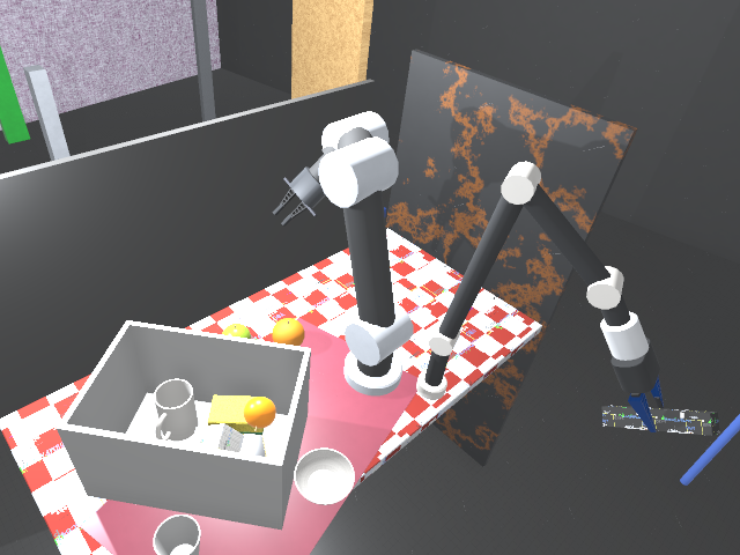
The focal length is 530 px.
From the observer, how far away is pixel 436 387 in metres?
1.235

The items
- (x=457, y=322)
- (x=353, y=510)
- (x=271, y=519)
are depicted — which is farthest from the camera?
(x=353, y=510)

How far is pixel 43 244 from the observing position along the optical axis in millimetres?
1112

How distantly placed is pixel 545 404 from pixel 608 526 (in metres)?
0.503

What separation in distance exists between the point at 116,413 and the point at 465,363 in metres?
0.820

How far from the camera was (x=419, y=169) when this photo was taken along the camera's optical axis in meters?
1.591

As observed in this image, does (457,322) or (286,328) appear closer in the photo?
(457,322)

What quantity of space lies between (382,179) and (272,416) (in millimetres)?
503

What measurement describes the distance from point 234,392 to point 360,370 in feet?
0.973

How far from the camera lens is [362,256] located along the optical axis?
1067 millimetres

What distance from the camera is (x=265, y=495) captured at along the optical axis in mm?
900

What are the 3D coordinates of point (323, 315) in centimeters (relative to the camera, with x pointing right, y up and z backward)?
(-12.9, -10.2, -143.4)

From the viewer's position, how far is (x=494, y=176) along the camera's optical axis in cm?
141.4

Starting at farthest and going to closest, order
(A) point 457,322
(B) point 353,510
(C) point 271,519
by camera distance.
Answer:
(B) point 353,510 → (A) point 457,322 → (C) point 271,519

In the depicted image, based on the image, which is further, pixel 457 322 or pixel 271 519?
pixel 457 322

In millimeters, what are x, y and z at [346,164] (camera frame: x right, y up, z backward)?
(-44, 205, -955)

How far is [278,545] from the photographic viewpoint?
952 mm

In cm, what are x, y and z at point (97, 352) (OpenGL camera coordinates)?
(-72.9, -20.0, -136.8)

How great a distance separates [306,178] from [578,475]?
1.502m

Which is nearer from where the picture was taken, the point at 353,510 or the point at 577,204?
the point at 577,204

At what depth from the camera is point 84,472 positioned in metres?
0.920

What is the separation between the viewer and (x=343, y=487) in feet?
3.415

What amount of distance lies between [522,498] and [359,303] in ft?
3.794
